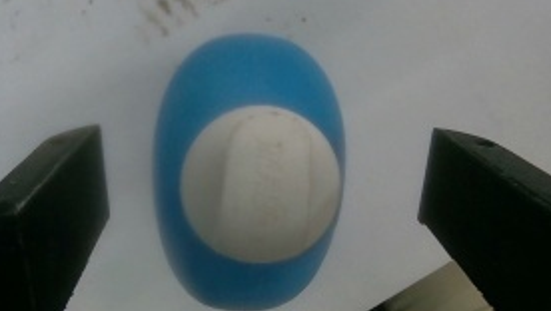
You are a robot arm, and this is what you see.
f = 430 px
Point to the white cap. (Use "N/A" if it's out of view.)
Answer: x=258, y=184
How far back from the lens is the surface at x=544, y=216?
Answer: 3.0in
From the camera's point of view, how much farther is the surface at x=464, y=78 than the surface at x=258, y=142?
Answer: 8.3in
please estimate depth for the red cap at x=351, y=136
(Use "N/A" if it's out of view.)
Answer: N/A
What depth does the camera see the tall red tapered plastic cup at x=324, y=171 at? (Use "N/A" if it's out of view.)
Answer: N/A
